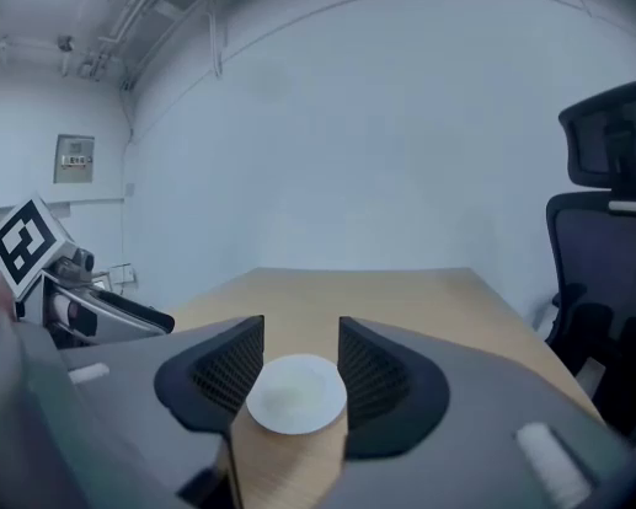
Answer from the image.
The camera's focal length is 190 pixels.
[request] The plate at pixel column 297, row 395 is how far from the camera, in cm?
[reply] 25.1
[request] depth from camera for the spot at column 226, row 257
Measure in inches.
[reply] 40.0
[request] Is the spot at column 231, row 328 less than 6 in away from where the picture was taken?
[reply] Yes.
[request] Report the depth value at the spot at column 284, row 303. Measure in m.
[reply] 0.556
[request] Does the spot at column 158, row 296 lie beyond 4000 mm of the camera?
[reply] No.
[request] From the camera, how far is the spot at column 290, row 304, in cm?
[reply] 54.8
